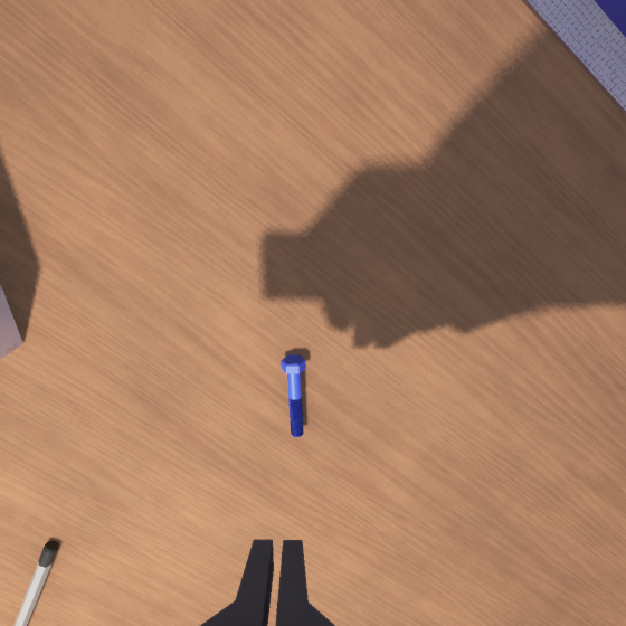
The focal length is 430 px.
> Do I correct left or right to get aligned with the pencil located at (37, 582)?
In this image, the pencil located at (37, 582) sits on the gripper's left.
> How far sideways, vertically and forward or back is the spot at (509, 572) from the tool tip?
To land the fingertips on the spot at (509, 572), translate the gripper 11.5 cm right, 11.0 cm down and 8.2 cm forward.
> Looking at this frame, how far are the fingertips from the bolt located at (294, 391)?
The separation between the fingertips and the bolt located at (294, 391) measures 7.4 cm.
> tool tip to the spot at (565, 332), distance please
From the fingertips, the distance to the spot at (565, 332) comes to 14.3 cm.
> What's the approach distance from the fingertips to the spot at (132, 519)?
Depth-wise, along the approach, the spot at (132, 519) lies in front of the fingers by 8.4 cm.
